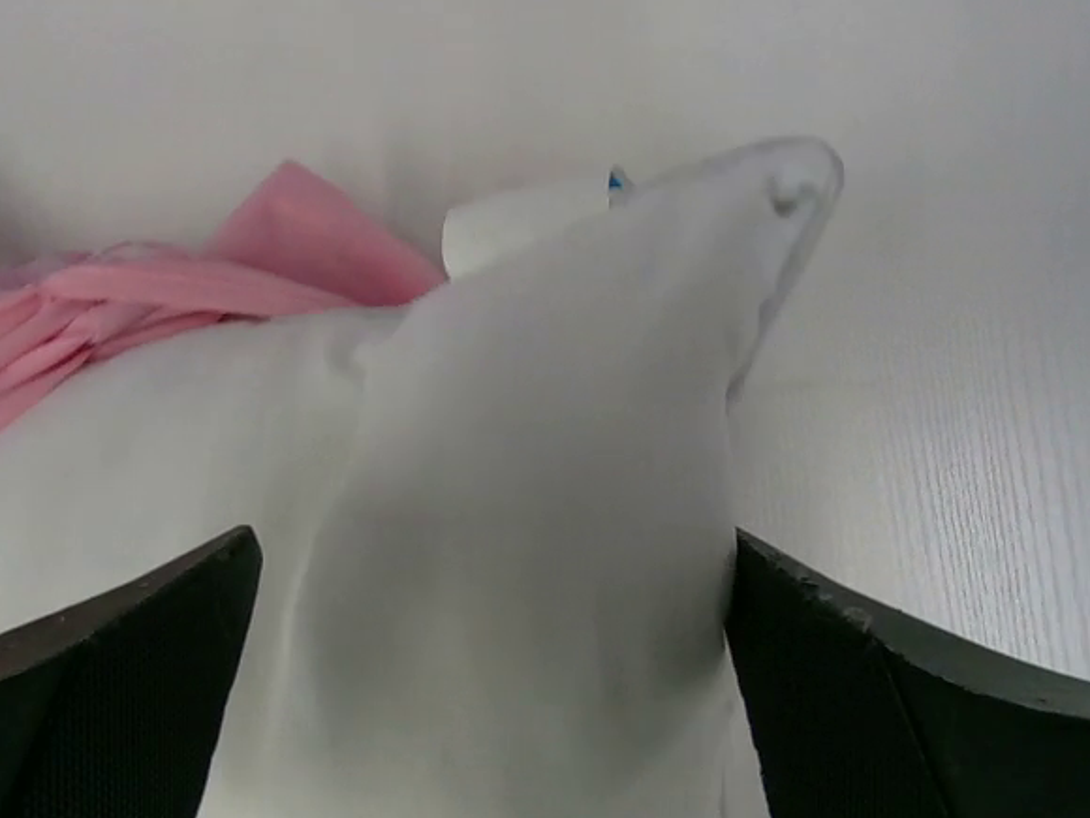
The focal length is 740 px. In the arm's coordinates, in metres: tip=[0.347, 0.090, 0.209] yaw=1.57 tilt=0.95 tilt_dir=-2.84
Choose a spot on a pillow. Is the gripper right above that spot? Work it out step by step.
Pillow: at (476, 476)
Spot straight below the gripper: (485, 540)
Offset right in the image ≈ -0.002 m
Offset up in the image ≈ 0.013 m
Image right, in the arm's axes = (cos(yaw), sin(yaw)) = (cos(1.57), sin(1.57)) = (0.001, 1.000)
Image up, in the arm's axes = (-sin(yaw), cos(yaw)) = (-1.000, 0.001)
Move = offset right × image right + offset up × image up = -0.002 × (0.001, 1.000) + 0.013 × (-1.000, 0.001) = (-0.013, -0.002) m
Target = tip + move = (0.347, 0.090) + (-0.013, -0.002) = (0.334, 0.088) m
Length of the move = √((-0.013)² + (-0.002)²) = 0.013 m
Lined up (within 0.02 m)? 0.013 < 0.02, so yes
